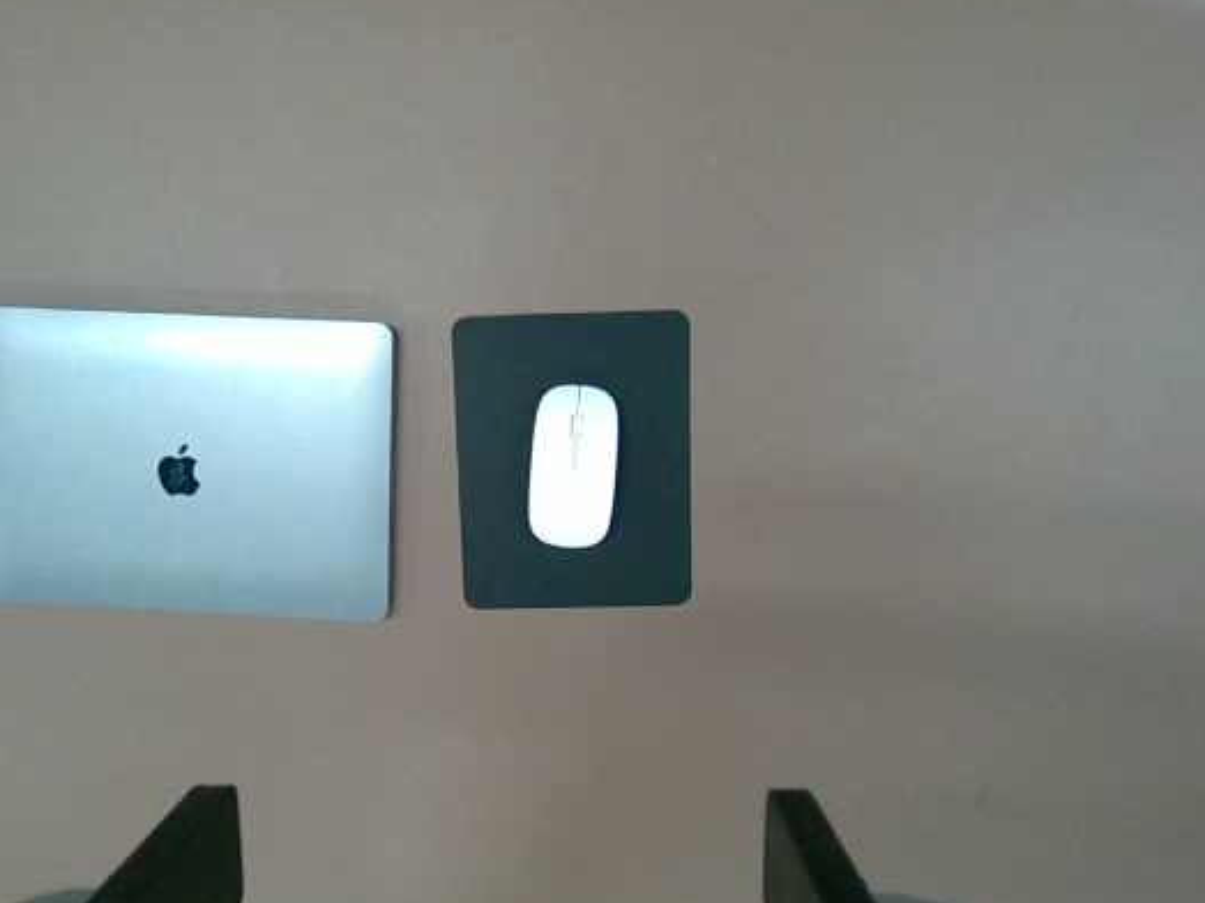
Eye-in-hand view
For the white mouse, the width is fifty-eight millimetres.
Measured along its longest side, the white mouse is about one hundred thirteen millimetres.
